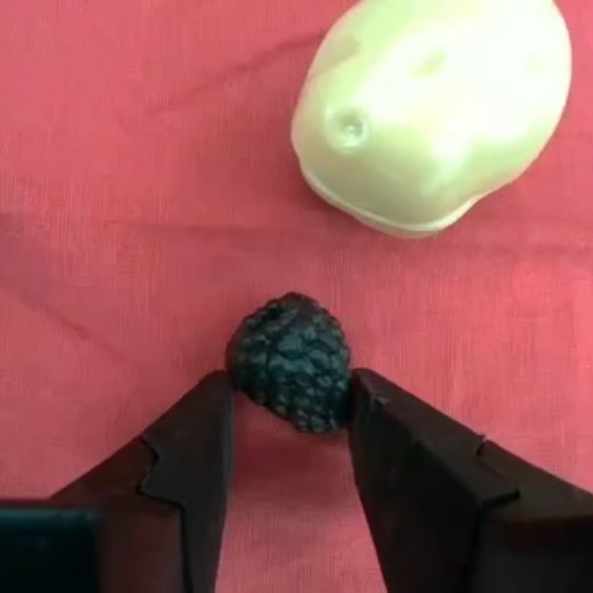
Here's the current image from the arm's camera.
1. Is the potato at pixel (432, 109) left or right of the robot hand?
right
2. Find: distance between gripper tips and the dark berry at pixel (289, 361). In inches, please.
about 0.5 inches
